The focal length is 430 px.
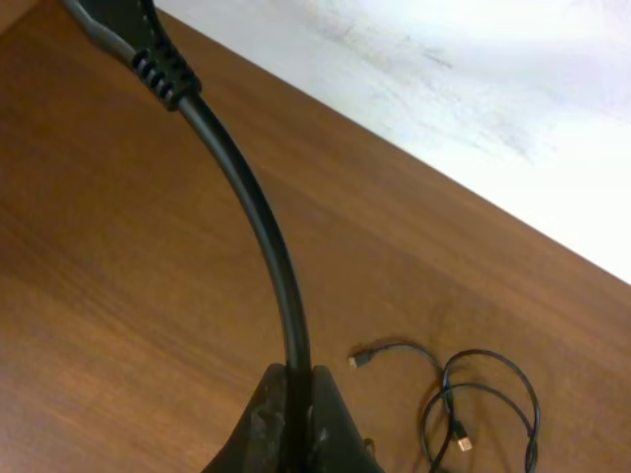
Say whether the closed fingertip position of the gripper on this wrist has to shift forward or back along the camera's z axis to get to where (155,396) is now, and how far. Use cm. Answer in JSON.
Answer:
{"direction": "forward", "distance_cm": 37.2}

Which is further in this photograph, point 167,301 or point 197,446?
point 167,301

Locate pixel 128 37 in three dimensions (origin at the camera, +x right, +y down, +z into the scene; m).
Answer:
(-0.036, -0.038, 0.080)

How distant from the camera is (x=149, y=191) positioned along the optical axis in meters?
0.542

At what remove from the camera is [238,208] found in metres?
0.564

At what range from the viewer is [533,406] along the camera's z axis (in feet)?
1.879

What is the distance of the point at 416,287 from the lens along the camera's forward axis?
1.933 feet

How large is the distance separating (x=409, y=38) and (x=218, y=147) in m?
0.476

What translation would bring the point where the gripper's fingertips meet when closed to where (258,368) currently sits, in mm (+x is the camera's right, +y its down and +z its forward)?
(-65, 122, 408)

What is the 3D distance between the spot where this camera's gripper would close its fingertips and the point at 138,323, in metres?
0.445

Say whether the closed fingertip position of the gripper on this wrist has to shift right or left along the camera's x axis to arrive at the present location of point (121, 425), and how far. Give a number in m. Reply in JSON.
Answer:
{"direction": "left", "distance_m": 0.205}

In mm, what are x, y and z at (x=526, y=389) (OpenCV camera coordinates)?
(285, 207, 579)

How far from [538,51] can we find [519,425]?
0.455 m

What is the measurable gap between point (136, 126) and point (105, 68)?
0.102 metres

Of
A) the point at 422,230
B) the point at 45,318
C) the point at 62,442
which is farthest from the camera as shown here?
the point at 422,230

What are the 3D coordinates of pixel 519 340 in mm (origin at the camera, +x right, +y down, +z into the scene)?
(286, 146, 601)

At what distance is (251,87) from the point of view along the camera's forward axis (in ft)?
2.074

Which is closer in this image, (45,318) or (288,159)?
(45,318)

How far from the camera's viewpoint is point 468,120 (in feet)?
1.822

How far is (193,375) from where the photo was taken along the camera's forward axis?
48.3 cm

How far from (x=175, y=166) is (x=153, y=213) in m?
0.073

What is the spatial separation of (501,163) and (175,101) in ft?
1.926

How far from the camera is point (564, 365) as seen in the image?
60.5 centimetres

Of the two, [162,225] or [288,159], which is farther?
[288,159]

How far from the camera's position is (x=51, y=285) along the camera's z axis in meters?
0.477

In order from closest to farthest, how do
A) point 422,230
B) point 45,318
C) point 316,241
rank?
point 45,318
point 316,241
point 422,230

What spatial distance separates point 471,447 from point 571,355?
8.28 inches
